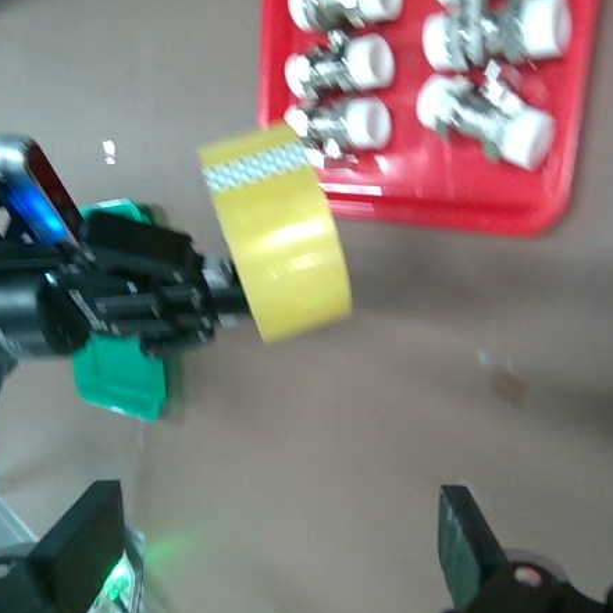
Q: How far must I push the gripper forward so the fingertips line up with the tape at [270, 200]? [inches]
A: 3.7 inches
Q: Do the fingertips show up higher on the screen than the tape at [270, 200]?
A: no
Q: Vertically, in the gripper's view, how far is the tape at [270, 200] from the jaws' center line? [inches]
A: up: 3.7 inches
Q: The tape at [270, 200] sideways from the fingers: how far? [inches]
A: left: 0.5 inches
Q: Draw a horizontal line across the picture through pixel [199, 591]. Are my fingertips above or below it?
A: above
